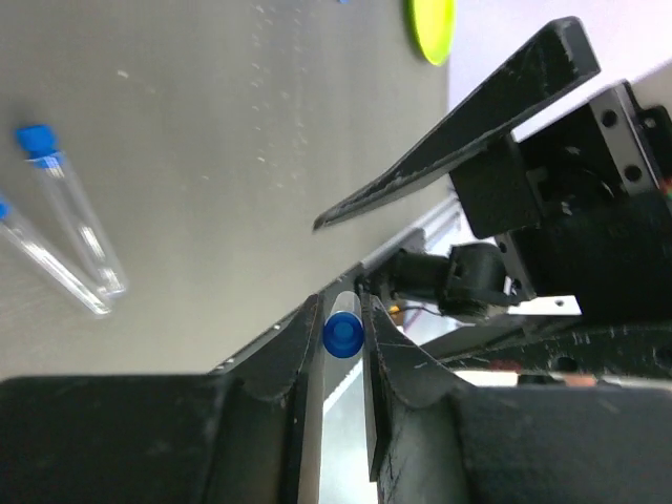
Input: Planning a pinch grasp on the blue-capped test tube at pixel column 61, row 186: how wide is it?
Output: 1.5 centimeters
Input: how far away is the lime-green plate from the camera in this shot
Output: 53.3 centimeters
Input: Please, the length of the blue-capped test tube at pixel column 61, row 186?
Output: 9.0 centimeters
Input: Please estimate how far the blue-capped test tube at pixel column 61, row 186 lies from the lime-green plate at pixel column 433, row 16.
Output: 50.9 centimeters
